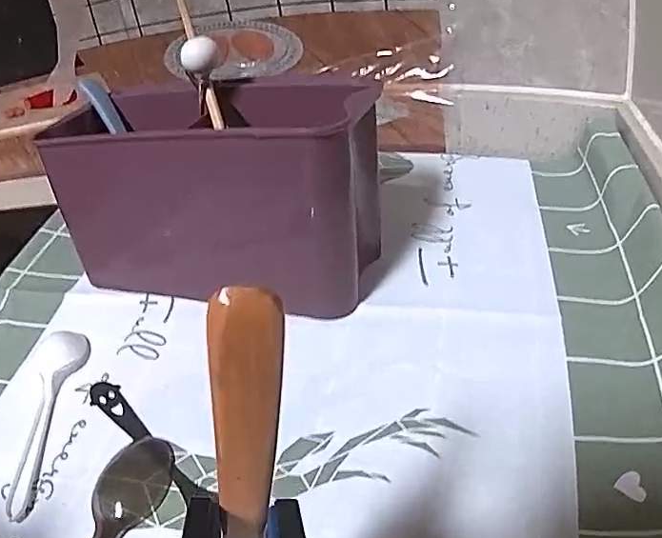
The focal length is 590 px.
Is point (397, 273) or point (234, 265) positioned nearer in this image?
point (234, 265)

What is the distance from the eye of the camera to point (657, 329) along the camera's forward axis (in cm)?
27.1

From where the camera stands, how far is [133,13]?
44.5 centimetres

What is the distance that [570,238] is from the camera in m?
0.357

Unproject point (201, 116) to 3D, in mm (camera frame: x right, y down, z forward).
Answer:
(-72, -90, 326)

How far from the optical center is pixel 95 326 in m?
0.330

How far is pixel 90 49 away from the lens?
0.469 metres

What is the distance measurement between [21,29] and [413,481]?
50.3cm

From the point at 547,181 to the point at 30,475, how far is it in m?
0.389

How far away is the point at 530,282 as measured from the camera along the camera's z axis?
12.82 inches

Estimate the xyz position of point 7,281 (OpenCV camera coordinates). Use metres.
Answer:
(-0.231, 0.003, 0.377)

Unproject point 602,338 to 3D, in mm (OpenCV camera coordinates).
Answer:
(143, 31, 283)

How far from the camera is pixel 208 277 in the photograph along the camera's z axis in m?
0.323

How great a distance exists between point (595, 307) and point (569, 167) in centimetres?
16.2

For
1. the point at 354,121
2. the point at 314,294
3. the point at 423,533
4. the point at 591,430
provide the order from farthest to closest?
the point at 314,294 → the point at 354,121 → the point at 591,430 → the point at 423,533

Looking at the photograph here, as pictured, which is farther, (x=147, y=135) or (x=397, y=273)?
(x=397, y=273)

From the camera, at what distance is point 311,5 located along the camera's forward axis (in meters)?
0.423

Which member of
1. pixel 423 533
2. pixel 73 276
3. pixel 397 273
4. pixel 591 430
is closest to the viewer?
pixel 423 533

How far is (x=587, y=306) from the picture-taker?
303 mm

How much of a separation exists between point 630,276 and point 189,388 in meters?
0.255

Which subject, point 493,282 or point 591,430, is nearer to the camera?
point 591,430

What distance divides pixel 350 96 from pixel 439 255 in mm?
114

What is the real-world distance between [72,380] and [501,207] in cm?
29.5
